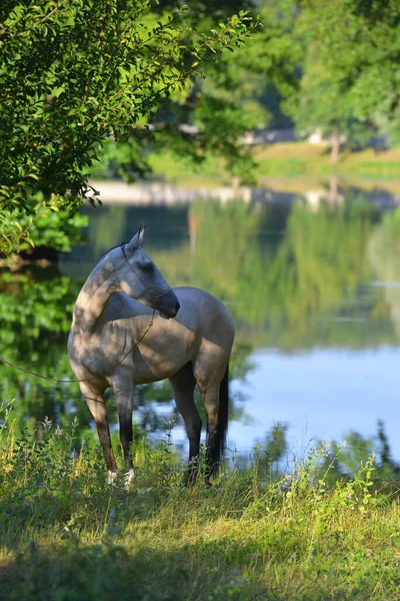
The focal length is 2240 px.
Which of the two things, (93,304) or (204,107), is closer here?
(93,304)

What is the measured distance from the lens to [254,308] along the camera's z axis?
1987 inches

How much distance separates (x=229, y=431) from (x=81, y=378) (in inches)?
379

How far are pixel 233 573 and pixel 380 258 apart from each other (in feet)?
196

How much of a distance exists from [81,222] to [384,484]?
4161cm

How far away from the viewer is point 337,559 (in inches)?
612

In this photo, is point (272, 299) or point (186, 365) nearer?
point (186, 365)

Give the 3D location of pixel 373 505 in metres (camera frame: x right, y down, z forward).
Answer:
(1.49, 1.76, 19.27)

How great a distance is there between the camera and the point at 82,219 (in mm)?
61750

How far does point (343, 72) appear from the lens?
177ft

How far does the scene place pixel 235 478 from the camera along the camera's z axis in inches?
789

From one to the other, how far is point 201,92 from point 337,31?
10.5 m

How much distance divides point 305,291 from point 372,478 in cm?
3474

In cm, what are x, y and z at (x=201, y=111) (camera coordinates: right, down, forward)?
(4, -486, 5791)

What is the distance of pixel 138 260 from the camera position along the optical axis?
17.9m

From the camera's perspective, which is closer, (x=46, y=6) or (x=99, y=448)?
(x=46, y=6)

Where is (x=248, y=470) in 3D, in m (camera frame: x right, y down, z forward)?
(0.49, 1.72, 22.78)

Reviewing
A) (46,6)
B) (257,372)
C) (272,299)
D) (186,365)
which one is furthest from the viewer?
(272,299)

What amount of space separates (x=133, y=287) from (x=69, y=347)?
108 cm

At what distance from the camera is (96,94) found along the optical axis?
18.4 m

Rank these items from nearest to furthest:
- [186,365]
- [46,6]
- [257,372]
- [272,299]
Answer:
[46,6], [186,365], [257,372], [272,299]

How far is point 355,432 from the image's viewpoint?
2858cm

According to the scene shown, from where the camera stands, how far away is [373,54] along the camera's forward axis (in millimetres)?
50937
